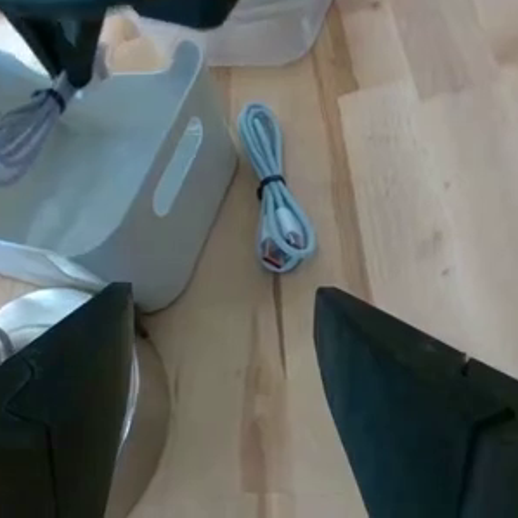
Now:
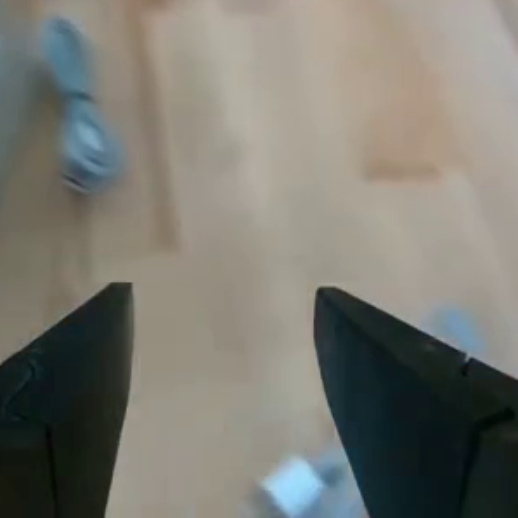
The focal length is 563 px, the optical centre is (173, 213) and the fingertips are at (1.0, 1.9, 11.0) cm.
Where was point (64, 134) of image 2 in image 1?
[262, 216]
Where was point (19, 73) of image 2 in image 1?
[222, 158]
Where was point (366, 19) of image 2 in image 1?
out of view
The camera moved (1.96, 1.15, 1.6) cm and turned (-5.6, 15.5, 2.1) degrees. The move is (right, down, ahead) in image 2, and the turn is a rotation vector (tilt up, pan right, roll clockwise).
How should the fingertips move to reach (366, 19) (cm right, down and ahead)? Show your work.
In image 1: out of view, so can't triangulate
Depth ≈ 29.6 cm
Right of the camera = (x − centre x) × depth / focal length = (366 − 173) × 29.6 / 563 = 10.1 cm
Down from the camera = (y − centre y) × depth / focal length = (19 − 213) × 29.6 / 563 = -10.2 cm
Offset = (right, down, depth) − fingertips = (10.1, -10.2, 29.6) − (1.0, 1.9, 11.0) = (9.1, -12.1, 18.6) cm
Would closing now pinch that exact spot? no
